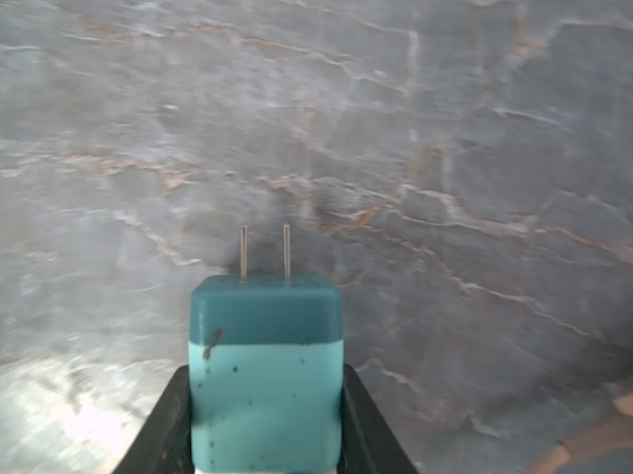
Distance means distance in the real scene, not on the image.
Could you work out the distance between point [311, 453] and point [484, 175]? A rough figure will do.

99 mm

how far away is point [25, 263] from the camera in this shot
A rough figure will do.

100 mm

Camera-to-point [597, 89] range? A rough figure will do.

122 mm

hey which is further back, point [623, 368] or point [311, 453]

Point [623, 368]

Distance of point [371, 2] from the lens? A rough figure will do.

113 mm

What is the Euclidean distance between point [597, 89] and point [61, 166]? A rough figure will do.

193 mm

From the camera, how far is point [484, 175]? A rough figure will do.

118 mm

